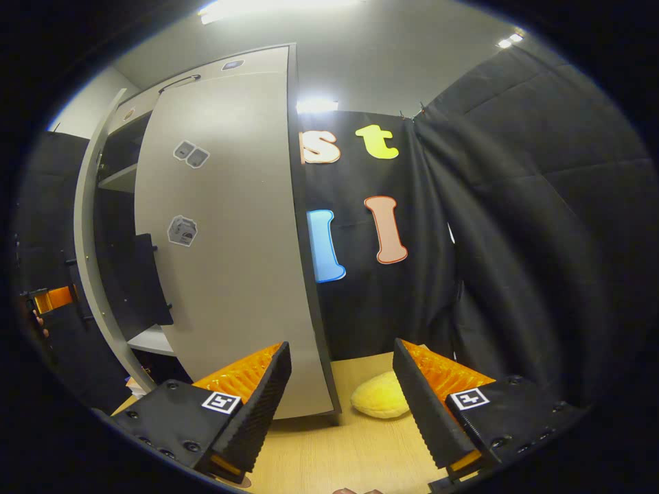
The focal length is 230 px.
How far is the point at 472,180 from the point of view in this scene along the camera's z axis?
70.9 centimetres

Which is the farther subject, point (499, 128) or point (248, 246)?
point (499, 128)

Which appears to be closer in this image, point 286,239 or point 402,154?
point 286,239

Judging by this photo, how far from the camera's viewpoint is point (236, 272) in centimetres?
28.8

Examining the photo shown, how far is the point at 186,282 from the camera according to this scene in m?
0.268

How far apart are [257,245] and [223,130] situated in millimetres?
214

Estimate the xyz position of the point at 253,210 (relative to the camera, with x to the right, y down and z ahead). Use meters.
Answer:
(-0.105, -0.057, 0.287)

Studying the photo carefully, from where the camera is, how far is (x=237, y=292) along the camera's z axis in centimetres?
29.0

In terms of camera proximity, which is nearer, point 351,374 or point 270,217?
point 270,217

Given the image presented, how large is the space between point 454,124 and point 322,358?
3.594ft

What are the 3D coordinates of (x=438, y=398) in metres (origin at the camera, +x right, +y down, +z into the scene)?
(0.047, 0.076, 0.066)

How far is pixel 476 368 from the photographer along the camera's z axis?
0.656 metres

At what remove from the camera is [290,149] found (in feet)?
0.941

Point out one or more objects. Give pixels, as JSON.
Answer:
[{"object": "shelf", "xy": [121, 180]}, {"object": "wooden table", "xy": [325, 453]}]

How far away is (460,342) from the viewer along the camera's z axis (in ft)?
2.548

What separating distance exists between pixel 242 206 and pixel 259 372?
245 mm

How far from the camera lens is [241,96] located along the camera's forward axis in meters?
0.263

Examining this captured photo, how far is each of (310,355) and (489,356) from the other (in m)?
0.805
